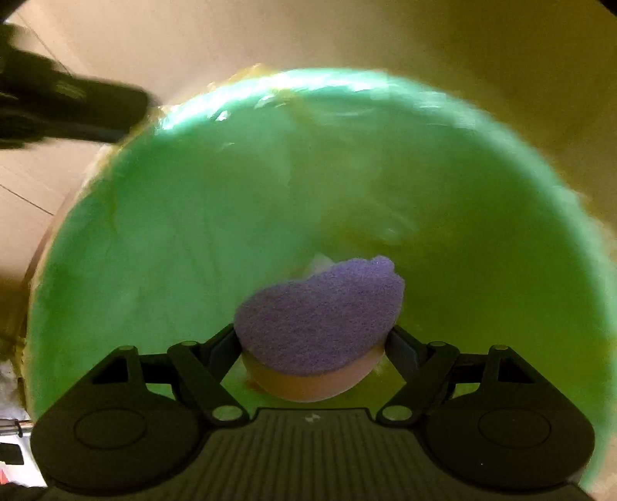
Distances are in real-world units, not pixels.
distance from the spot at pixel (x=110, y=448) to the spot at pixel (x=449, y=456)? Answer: 6.5 centimetres or so.
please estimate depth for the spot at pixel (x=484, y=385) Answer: The depth is 6.0 centimetres.
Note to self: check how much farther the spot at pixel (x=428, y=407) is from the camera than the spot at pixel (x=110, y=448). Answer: 2.2 centimetres more distance.
